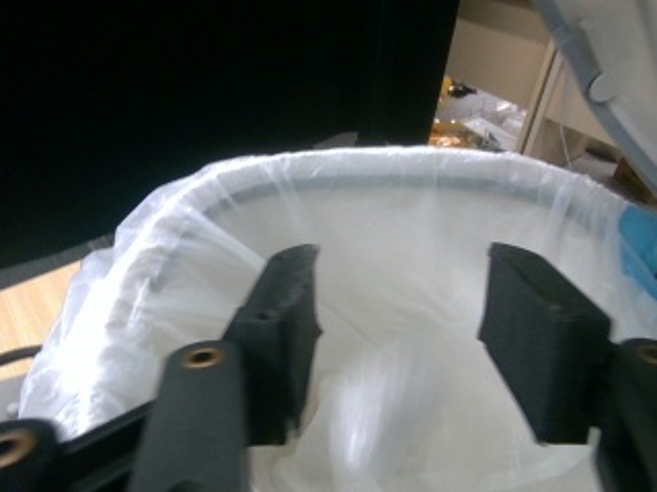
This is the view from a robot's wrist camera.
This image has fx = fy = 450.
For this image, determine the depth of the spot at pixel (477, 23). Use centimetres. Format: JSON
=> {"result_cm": 135.5}
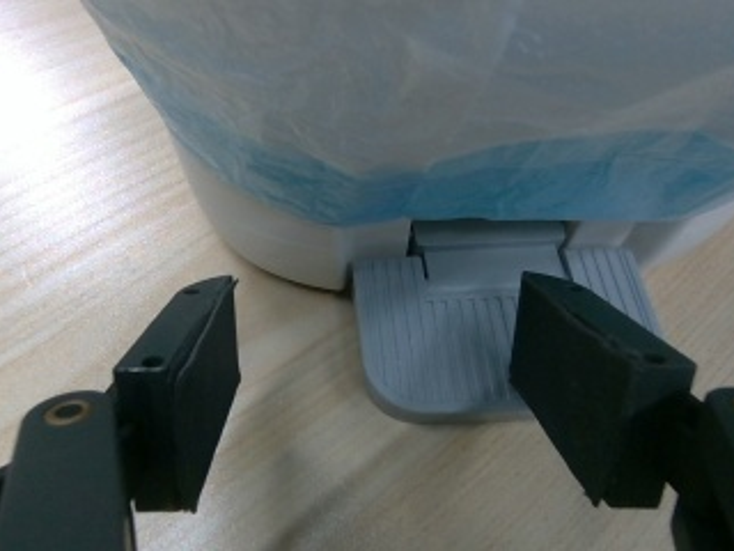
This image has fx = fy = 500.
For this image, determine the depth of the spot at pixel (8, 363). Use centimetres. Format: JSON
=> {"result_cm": 11.9}
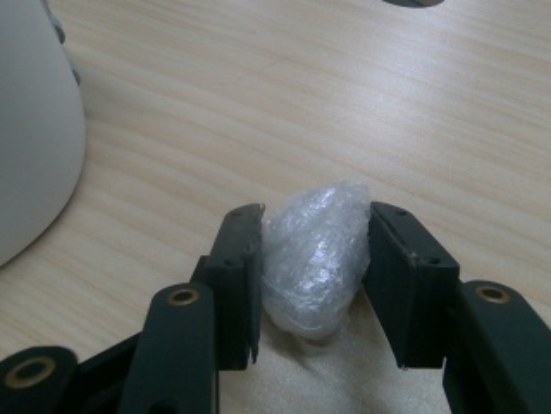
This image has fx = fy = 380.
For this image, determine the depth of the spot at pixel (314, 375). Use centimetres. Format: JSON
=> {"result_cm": 10.1}
